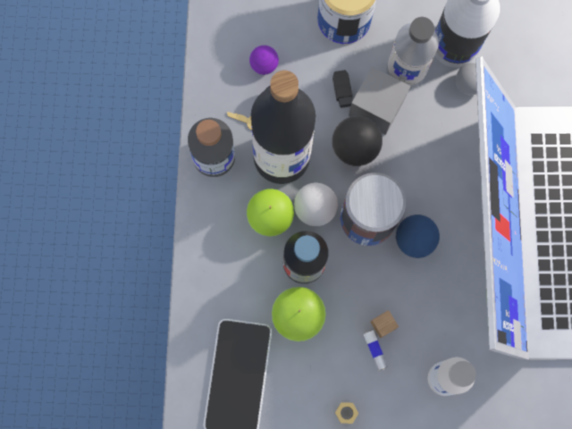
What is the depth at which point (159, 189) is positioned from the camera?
204.8cm

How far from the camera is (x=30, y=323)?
1991 millimetres

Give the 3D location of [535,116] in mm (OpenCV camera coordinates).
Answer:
(337, -132, 1378)

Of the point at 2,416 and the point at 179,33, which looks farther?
the point at 179,33

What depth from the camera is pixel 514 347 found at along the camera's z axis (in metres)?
1.223

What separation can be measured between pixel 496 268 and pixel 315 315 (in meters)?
0.240

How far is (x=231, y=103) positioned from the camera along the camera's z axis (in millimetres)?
1388

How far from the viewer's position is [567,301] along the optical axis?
132.8cm

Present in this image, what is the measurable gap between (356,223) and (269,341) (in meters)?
0.198

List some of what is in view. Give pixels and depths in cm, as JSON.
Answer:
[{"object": "ball", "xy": [315, 204], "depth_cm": 130.4}, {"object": "plug", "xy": [342, 88], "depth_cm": 137.6}]

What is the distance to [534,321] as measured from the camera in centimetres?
132.2

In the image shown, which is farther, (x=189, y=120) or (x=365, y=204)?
(x=189, y=120)

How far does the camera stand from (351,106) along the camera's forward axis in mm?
1346

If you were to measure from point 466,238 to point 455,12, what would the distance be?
0.970 ft

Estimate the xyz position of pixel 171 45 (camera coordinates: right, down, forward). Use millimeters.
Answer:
(-237, -349, 2109)

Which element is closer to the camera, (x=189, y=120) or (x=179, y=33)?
(x=189, y=120)

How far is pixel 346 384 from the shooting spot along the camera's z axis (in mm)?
1314

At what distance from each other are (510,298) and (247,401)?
35.5cm
